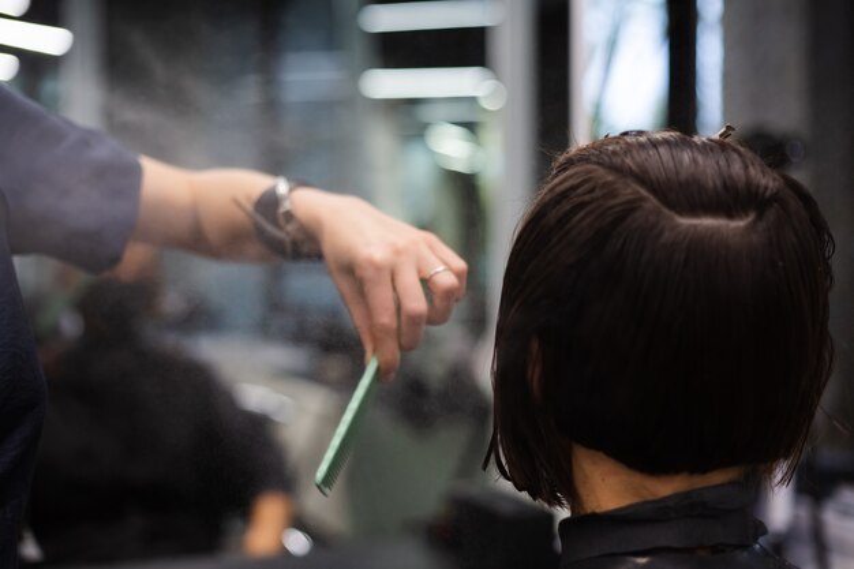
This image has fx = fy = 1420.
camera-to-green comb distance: 106.3 centimetres
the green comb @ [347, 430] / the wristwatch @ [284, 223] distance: 22.5 centimetres
